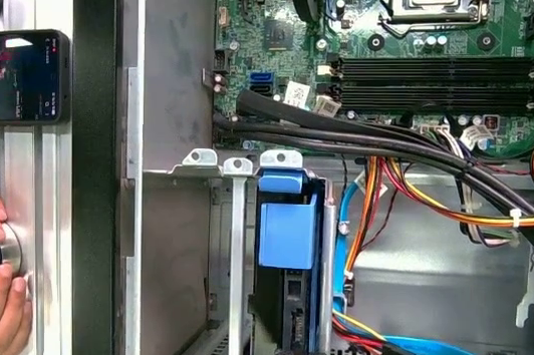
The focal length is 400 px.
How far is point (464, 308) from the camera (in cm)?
30.5
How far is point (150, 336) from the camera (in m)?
0.217
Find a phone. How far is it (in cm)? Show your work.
Pixel: (12, 74)
Endpoints: (13, 31), (13, 123)
Span in the image = 123 - 31 = 92 px
Actual span: about 8.0 cm
Distance from the camera = focal length * actual span / span in the image = 400 * 8.0 / 92 = 34.8 cm
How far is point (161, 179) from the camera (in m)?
0.234
